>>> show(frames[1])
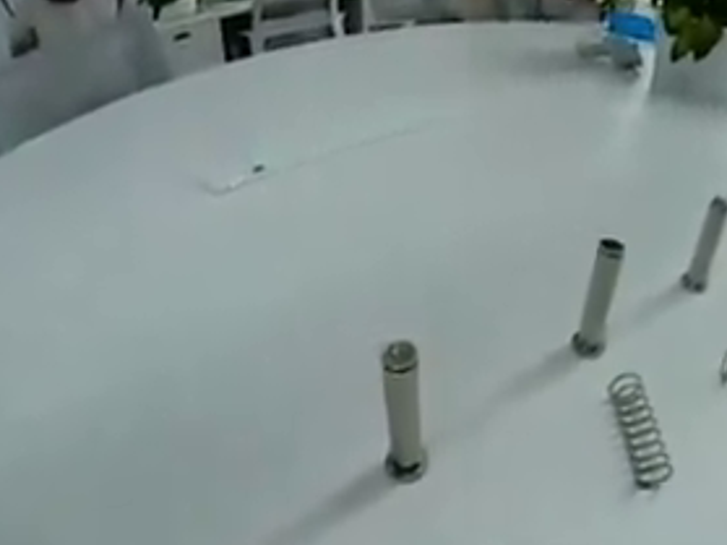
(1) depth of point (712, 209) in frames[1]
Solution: 25.9 centimetres
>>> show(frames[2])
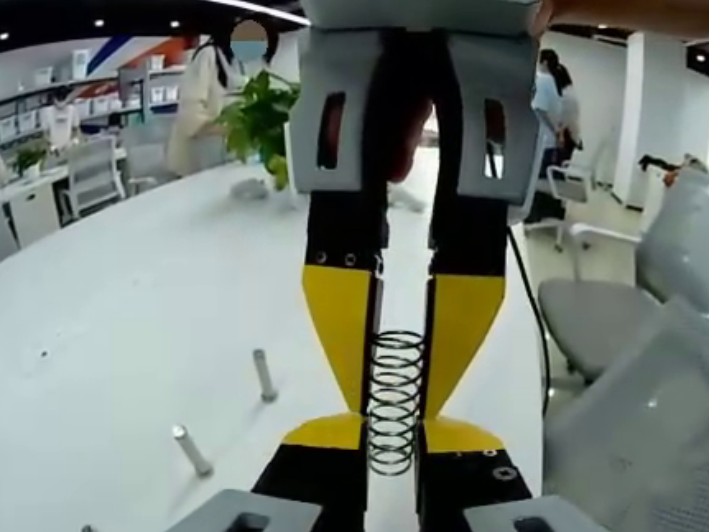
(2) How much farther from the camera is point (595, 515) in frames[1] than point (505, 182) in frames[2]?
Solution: 7.9 centimetres
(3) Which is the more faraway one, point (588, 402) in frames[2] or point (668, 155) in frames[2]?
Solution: point (668, 155) in frames[2]
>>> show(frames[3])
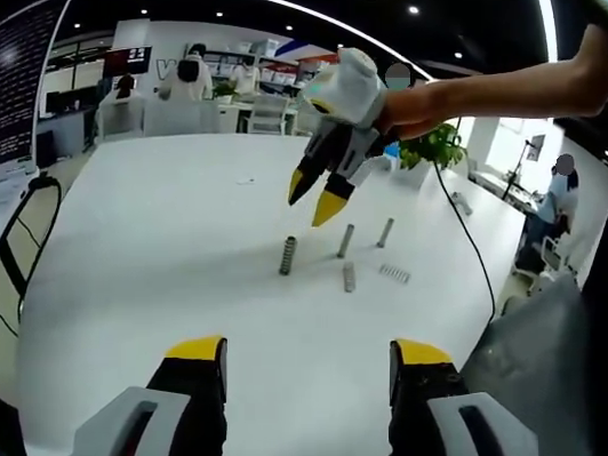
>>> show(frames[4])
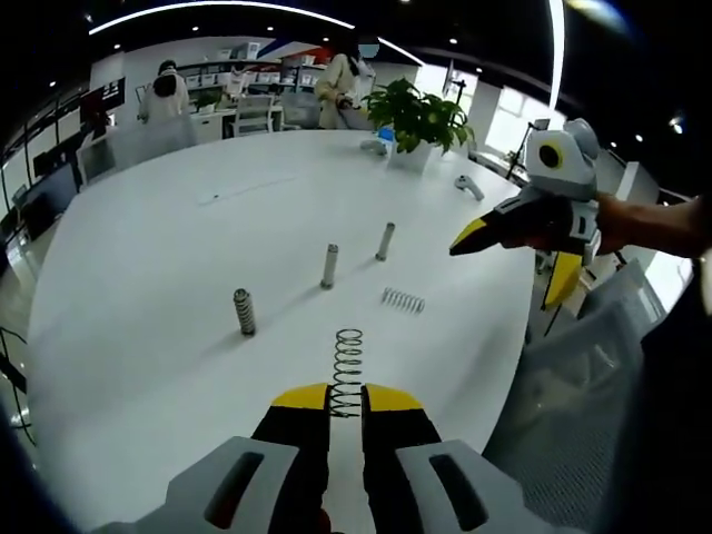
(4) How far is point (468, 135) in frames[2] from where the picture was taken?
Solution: 9.5 centimetres
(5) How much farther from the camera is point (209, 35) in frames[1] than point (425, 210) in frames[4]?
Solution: 205.2 centimetres
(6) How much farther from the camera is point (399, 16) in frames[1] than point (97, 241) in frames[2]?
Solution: 182.3 centimetres
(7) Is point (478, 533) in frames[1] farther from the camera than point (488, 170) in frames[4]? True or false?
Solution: false
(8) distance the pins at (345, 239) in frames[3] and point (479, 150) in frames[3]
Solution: 579.8 centimetres
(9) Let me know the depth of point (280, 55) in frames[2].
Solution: 519.2 centimetres
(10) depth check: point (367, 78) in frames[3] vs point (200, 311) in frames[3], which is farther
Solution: point (200, 311) in frames[3]
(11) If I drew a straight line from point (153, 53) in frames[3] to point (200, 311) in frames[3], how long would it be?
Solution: 577.6 centimetres
